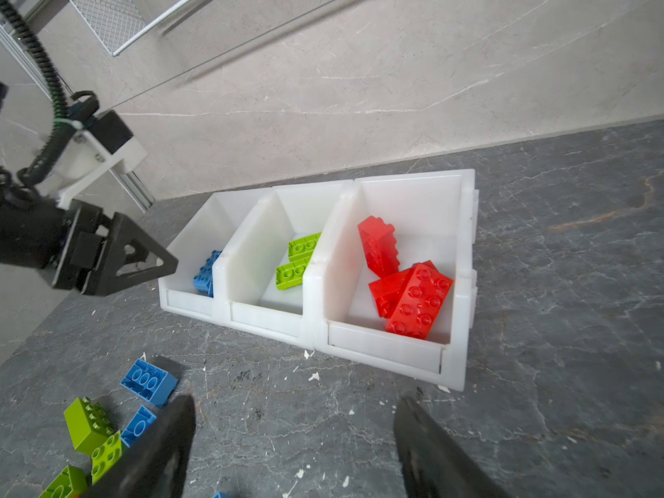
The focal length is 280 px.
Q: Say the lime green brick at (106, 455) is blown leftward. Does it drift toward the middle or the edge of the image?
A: The edge
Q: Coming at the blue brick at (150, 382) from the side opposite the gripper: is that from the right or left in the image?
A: Left
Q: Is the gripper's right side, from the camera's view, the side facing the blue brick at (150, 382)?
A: No
